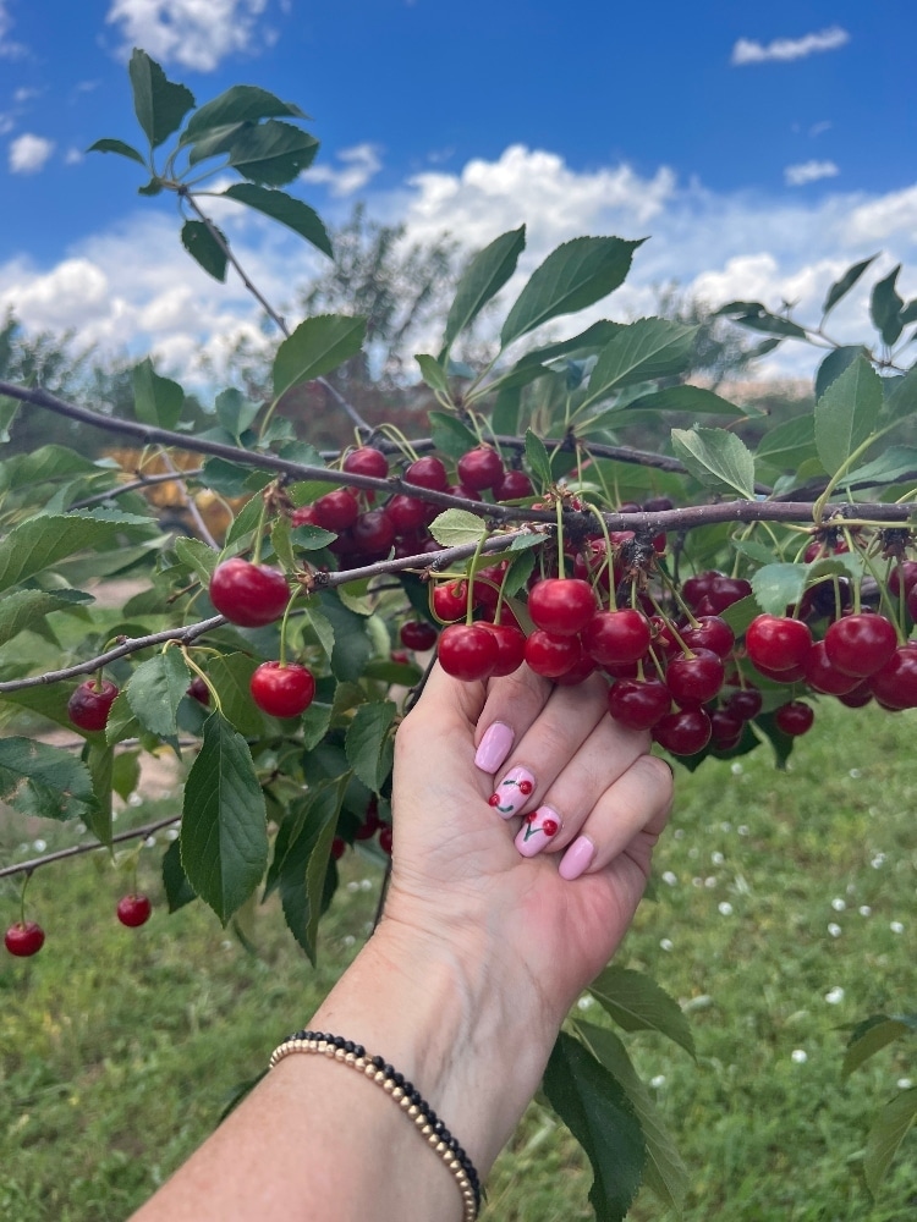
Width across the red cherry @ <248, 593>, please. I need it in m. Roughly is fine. Something like 0.02 m.
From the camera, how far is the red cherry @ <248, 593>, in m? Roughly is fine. Its depth is about 0.31 m.
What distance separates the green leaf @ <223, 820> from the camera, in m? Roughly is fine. 0.34 m, roughly.
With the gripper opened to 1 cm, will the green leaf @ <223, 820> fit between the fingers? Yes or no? No
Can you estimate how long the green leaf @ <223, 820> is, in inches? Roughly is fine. I make the green leaf @ <223, 820> about 2 in.
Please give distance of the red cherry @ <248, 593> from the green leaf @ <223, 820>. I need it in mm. Approximately 75 mm.
